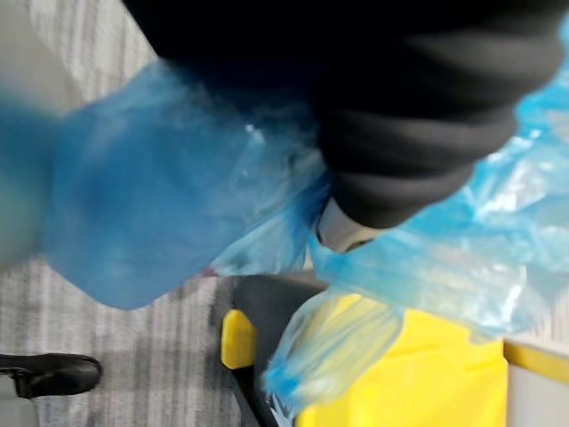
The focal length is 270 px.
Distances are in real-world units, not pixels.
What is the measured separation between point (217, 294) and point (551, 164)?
0.604 metres

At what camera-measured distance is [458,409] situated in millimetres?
330

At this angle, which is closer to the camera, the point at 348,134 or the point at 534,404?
the point at 348,134

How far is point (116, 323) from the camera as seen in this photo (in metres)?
0.529

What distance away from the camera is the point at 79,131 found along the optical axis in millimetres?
97

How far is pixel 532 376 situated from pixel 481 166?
0.460 metres

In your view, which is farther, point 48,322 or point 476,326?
point 48,322

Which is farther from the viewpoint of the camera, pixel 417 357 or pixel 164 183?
pixel 417 357

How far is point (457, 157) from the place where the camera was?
0.179 feet

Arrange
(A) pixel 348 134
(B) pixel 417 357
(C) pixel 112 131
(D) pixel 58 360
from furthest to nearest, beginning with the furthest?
(D) pixel 58 360
(B) pixel 417 357
(C) pixel 112 131
(A) pixel 348 134

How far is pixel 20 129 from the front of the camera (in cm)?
10.0

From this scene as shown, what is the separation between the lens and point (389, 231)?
0.364ft

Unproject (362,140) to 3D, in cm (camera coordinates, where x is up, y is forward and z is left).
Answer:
(1.8, 5.9, -1.5)

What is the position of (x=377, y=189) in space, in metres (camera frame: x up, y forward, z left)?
(0.008, 0.063, -0.020)

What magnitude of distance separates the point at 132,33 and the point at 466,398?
33.04 inches

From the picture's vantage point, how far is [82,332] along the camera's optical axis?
1.664ft

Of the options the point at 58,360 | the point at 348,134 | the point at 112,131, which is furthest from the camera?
the point at 58,360

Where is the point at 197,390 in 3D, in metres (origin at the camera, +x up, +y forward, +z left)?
(-0.372, 0.592, 0.209)

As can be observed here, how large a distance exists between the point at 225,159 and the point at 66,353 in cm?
63.1

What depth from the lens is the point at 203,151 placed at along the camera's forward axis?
0.275 feet

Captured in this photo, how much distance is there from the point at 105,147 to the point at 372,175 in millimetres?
92

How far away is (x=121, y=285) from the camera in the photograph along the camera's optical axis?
0.370ft
